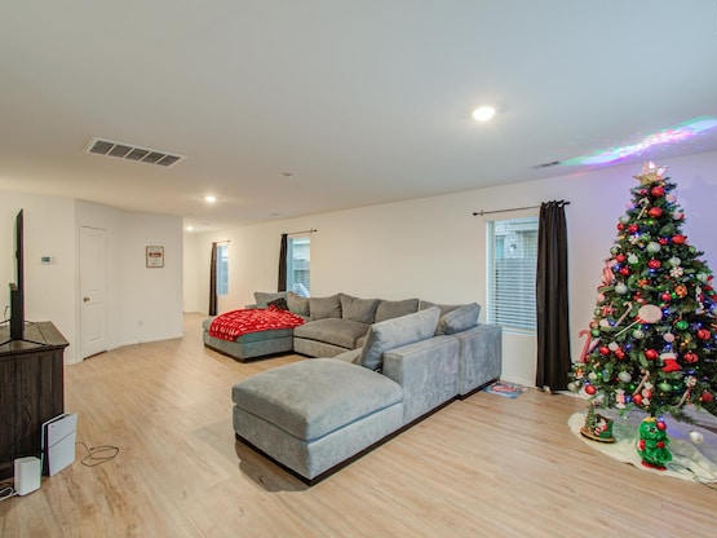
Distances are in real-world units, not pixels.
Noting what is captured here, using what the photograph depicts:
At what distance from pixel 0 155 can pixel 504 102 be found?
4.28 m

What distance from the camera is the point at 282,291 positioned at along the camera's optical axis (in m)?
7.67

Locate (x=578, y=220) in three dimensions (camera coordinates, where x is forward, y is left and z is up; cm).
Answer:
(403, -243, 54)

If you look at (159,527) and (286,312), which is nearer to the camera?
(159,527)

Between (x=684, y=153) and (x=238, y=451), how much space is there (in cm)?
466

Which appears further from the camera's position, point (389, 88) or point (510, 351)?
point (510, 351)

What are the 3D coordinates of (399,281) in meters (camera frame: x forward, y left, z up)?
(5.72, -0.65, -0.20)

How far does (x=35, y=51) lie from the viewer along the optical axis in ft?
5.46

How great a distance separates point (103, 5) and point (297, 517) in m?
2.64

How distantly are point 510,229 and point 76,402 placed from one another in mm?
5365

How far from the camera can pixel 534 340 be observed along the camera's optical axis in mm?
4349

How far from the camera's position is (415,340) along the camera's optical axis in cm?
352

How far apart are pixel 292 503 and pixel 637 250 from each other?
10.5 feet

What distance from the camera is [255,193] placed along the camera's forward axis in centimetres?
492

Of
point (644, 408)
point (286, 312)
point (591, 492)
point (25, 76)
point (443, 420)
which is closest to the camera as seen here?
point (25, 76)

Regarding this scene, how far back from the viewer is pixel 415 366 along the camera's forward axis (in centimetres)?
317

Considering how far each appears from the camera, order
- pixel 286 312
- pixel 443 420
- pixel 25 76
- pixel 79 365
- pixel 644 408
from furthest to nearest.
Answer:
pixel 286 312, pixel 79 365, pixel 443 420, pixel 644 408, pixel 25 76

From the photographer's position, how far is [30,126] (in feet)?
8.34

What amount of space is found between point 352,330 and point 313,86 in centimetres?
383

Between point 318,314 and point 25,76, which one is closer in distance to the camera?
point 25,76

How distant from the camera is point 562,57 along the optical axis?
1.78 m

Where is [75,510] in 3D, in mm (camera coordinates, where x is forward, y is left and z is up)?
(2125, 1707, -1452)

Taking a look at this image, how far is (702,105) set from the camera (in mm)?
2336
